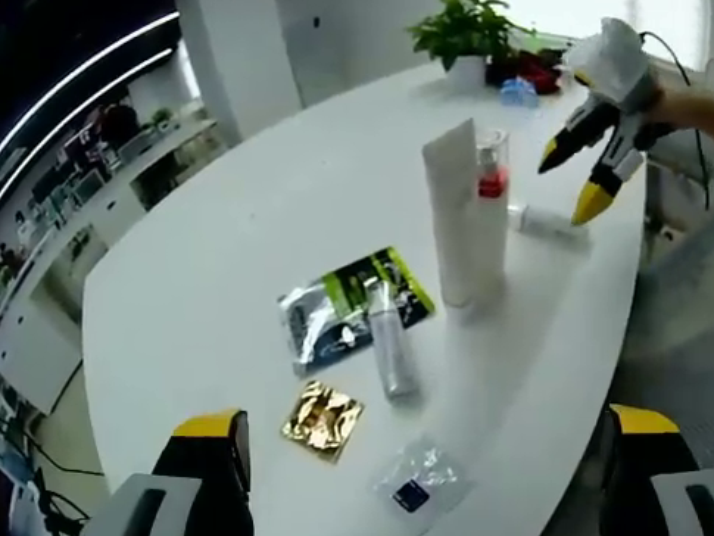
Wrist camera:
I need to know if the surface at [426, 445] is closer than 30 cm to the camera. Yes
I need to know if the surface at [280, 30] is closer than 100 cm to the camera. No
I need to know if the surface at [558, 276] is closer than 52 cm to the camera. Yes
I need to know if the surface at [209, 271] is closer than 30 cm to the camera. No
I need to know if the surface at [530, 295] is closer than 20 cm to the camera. No
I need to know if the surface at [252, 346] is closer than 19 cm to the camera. No
